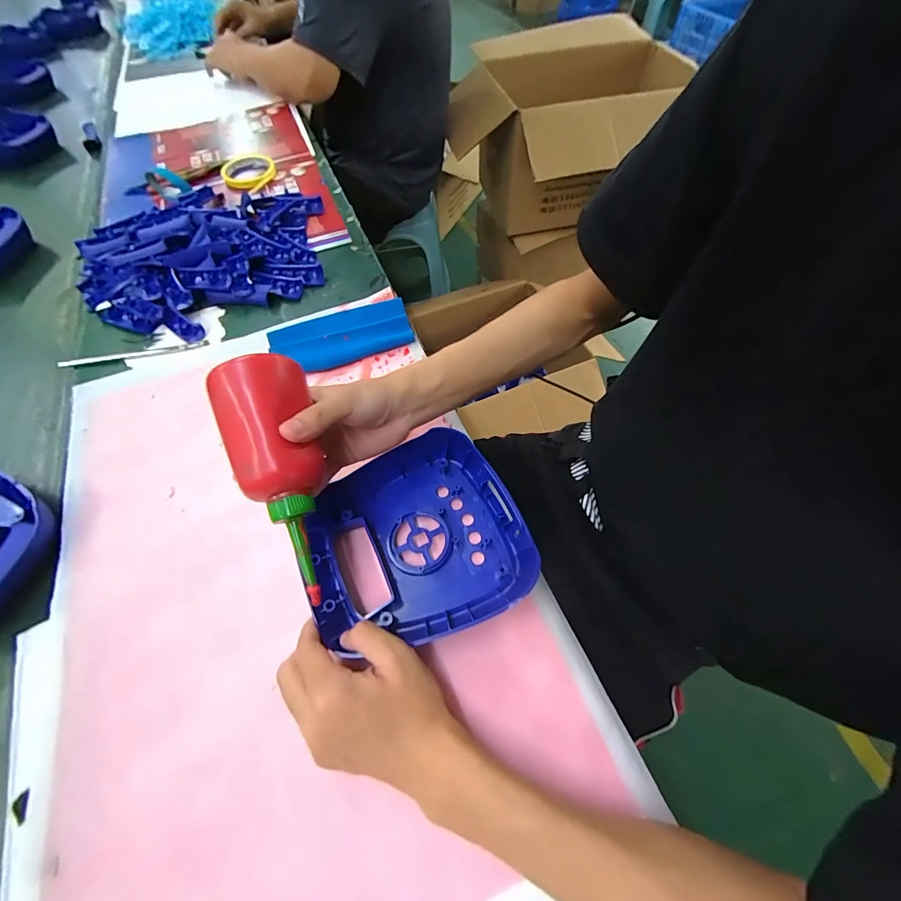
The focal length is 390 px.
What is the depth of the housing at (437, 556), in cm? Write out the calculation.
Edges: (312, 614), (516, 506)
Actual size: about 20.3 cm
Size in pixels = sqrt((516 - 312)^2 + (614 - 506)^2) = 231 px
Depth = focal length * actual size / size in pixels = 390 * 20.3 / 231 = 34.3 cm
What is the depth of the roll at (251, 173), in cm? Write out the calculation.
Edges: (219, 173), (276, 173)
Actual size: about 10.2 cm
Size in pixels = 276 - 219 = 57 px
Depth = focal length * actual size / size in pixels = 390 * 10.2 / 57 = 69.8 cm
